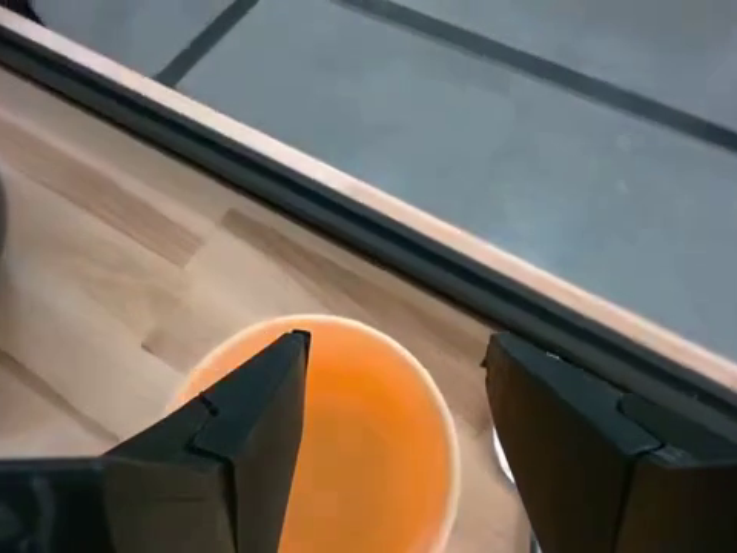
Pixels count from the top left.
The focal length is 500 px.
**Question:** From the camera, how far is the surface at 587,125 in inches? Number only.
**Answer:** 54.6

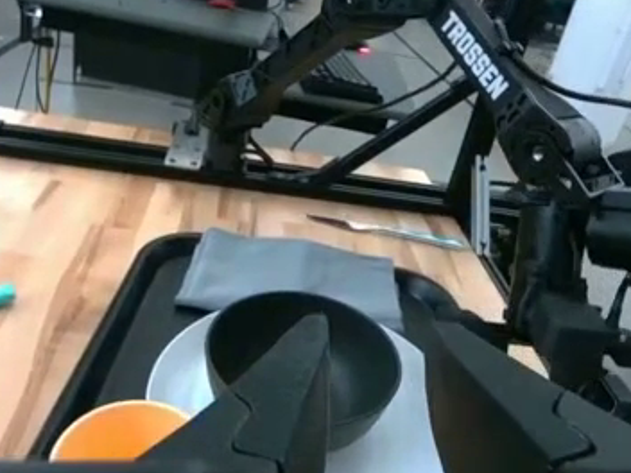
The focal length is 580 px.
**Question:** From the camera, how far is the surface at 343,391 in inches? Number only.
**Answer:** 19.1

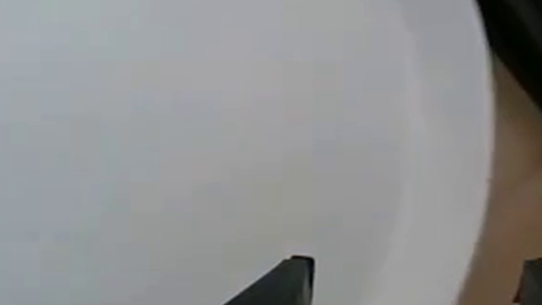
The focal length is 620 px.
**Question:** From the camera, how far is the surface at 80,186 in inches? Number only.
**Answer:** 7.4

